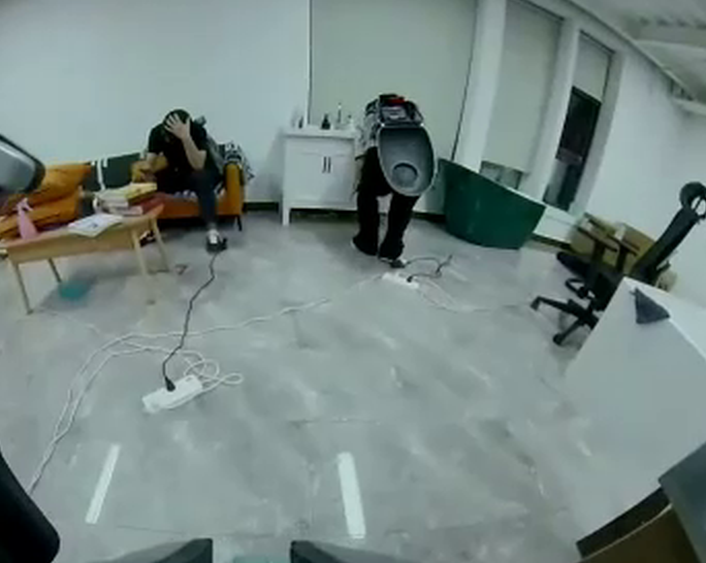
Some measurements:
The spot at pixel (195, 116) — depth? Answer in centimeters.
Somewhere near 252.8 cm.

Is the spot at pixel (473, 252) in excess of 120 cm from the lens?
Yep

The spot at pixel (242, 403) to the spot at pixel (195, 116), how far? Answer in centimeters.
Best guess: 263.3 cm.

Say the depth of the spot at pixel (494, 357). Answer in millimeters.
I'd say 1533 mm.

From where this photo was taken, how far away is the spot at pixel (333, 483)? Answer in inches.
About 30.8 in from the camera.

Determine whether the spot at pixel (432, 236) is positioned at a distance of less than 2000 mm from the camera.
Nope

